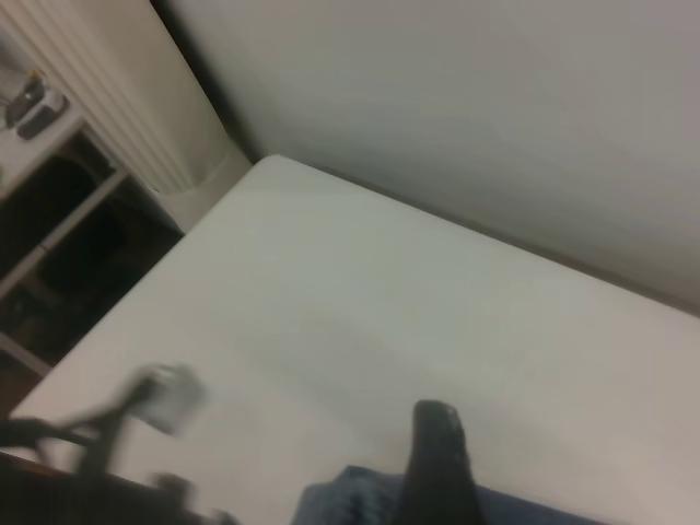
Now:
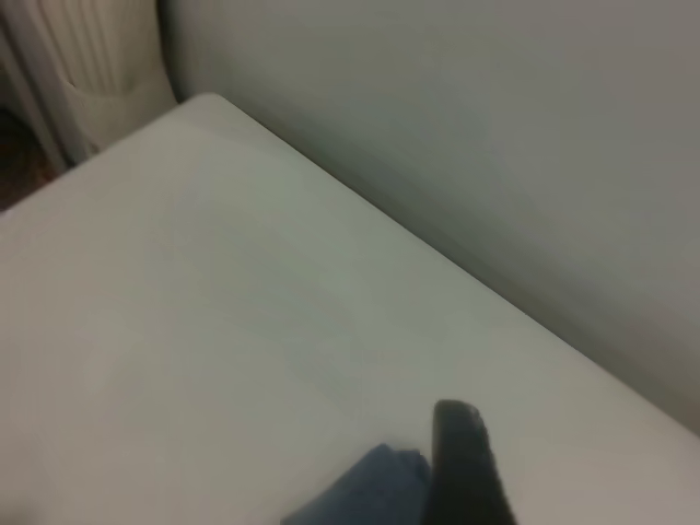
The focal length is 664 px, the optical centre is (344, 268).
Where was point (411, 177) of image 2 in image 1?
[471, 170]
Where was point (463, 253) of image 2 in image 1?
[566, 242]
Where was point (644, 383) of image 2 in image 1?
out of view
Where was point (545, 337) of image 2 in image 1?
[691, 324]
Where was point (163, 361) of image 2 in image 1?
[223, 454]
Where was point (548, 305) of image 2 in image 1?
[694, 280]
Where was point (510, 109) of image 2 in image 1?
[524, 38]
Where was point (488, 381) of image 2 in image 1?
[616, 403]
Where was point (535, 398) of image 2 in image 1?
[690, 415]
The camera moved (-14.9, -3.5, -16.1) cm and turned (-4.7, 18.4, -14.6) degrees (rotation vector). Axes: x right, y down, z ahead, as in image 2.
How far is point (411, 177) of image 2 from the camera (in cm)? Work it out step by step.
Match in image 1: (471, 170)
Lens distortion: small
Without the rotation = (471, 170) rotated by (4.7, -18.4, 14.6) degrees = (286, 124)
Disparity in x = 286 - 411 = -125 px
Pixels from centre = 286 - 344 = -58 px
Depth = (focal length * move right - pixels from centre * move ahead) / disparity = (664 * (-14.9) - (-58) * (-16.1)) / (-125) = (-9893.6 - 933.8) / (-125) = -10827.4 / (-125) = 86.6 cm
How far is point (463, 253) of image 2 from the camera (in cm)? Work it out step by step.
Match in image 1: (566, 242)
Lens distortion: small
Without the rotation = (566, 242) rotated by (4.7, -18.4, 14.6) degrees = (354, 218)
Disparity in x = 354 - 463 = -109 px
Pixels from centre = 354 - 344 = 10 px
Depth = (focal length * move right - pixels from centre * move ahead) / disparity = (664 * (-14.9) - 10 * (-16.1)) / (-109) = (-9893.6 - (-161)) / (-109) = -9732.6 / (-109) = 89.3 cm
